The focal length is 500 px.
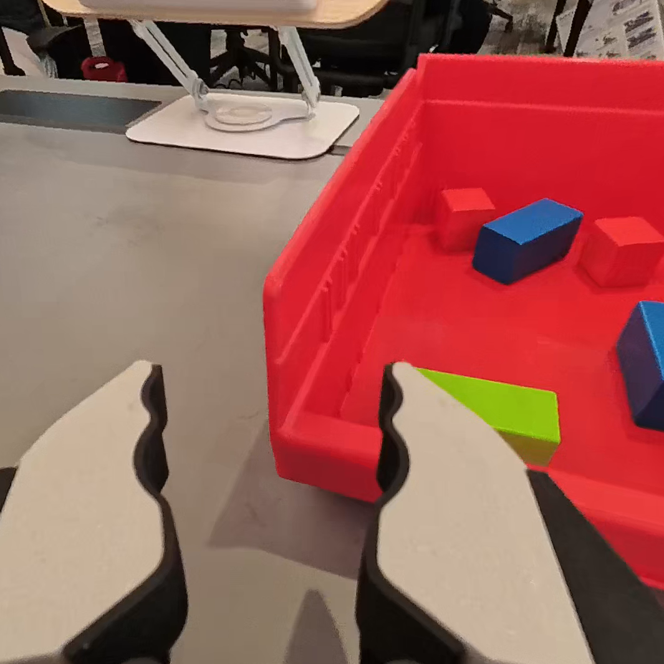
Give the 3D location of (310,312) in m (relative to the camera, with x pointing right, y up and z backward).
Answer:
(-0.010, 0.005, -0.184)

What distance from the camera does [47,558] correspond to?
6.4 centimetres

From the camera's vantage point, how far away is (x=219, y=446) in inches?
9.04

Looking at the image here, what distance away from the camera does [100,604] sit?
0.193 ft

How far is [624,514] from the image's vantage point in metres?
0.151

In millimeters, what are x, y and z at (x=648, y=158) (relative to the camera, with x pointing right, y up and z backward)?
(193, 101, -359)

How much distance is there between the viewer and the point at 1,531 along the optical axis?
68 mm

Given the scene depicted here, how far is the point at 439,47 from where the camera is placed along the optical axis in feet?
5.647

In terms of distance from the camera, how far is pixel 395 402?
0.367 ft

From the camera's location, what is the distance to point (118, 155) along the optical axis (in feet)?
1.708

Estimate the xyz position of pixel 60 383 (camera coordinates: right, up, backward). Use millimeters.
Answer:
(-150, -30, -258)

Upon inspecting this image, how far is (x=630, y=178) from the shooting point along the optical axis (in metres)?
0.366
